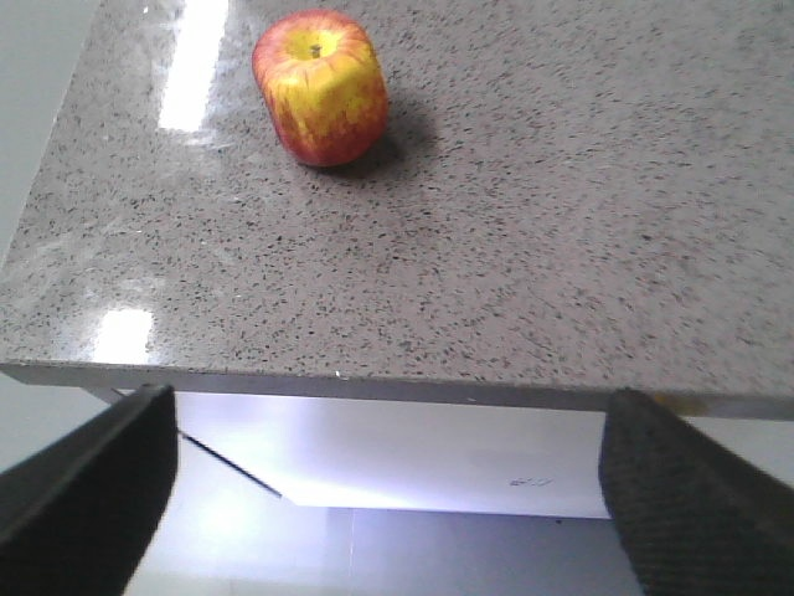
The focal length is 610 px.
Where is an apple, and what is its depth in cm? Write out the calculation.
Pixel: (318, 77)
Opposite edges: (268, 108), (378, 64)
Span in the image = √((378 - 268)² + (108 - 64)²) = 118 px
Real span ≈ 5.9 cm
Depth = focal length · real span / span in the image = 610 · 5.9 / 118 = 30.5 cm
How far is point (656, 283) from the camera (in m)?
0.314
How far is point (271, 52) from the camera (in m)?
0.305
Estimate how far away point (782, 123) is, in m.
0.356
